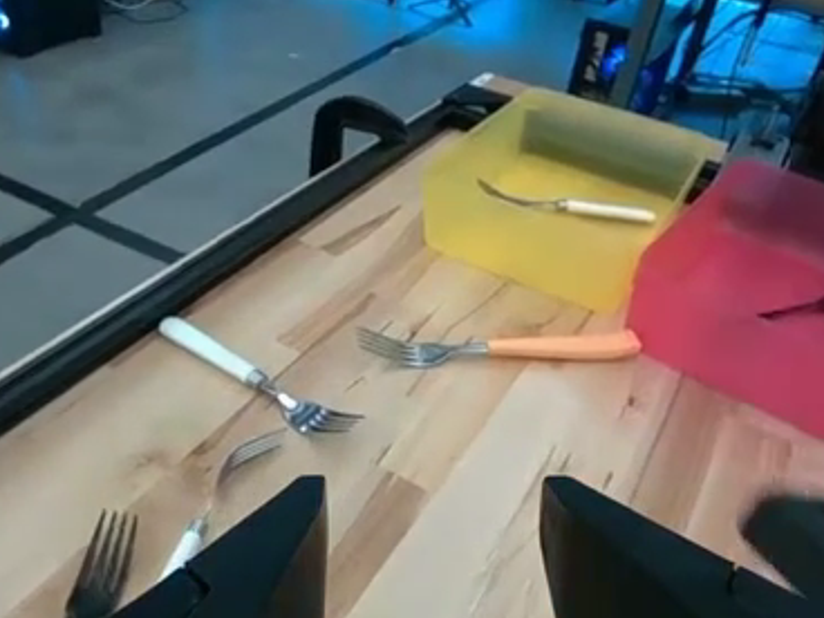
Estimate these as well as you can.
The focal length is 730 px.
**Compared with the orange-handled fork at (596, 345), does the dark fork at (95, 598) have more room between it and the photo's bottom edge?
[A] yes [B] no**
B

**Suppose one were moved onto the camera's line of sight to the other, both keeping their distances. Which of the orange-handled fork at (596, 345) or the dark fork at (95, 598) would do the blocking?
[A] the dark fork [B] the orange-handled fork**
A

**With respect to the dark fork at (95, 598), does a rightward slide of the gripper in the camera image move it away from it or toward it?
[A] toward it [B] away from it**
B

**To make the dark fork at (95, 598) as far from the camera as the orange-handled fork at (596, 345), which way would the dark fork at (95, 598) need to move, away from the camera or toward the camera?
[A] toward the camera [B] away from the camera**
B

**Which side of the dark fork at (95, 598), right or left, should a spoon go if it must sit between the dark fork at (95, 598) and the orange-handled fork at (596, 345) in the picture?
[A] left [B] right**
B

